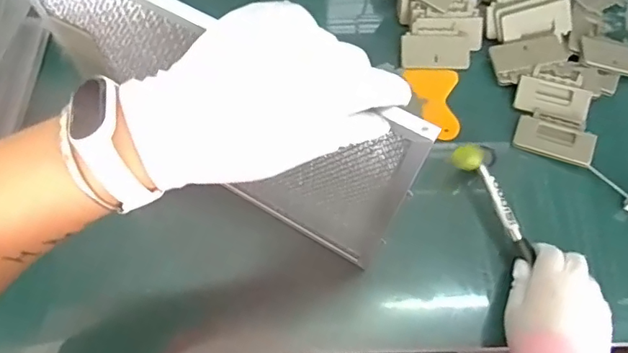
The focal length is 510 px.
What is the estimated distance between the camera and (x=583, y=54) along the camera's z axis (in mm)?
639

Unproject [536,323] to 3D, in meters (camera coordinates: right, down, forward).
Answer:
(0.202, 0.133, 0.464)

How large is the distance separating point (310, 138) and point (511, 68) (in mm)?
431

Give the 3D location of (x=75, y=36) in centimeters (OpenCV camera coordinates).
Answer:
(-20.7, -12.1, 44.2)

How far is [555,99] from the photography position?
2.017 feet

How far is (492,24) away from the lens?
2.126 feet

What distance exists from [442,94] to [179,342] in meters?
0.416

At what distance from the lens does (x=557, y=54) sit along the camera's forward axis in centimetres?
63.6

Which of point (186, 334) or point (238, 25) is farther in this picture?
point (186, 334)

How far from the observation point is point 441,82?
0.633 m

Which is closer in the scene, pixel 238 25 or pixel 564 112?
pixel 238 25

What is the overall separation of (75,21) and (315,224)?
279 mm

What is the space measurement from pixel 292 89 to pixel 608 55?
53.1cm

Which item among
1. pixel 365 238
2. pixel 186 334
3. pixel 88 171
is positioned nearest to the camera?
pixel 88 171

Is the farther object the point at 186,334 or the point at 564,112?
the point at 564,112

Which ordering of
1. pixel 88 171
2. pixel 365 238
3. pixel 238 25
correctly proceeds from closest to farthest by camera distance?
pixel 88 171
pixel 238 25
pixel 365 238

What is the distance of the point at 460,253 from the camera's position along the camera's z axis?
0.598 m

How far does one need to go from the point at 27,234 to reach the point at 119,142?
0.250 feet

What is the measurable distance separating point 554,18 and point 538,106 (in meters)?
0.120

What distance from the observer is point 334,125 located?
0.288m

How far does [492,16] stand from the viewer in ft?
2.115

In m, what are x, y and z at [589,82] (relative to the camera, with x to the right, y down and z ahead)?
(0.334, -0.114, 0.620)

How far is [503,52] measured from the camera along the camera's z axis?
63.5 centimetres
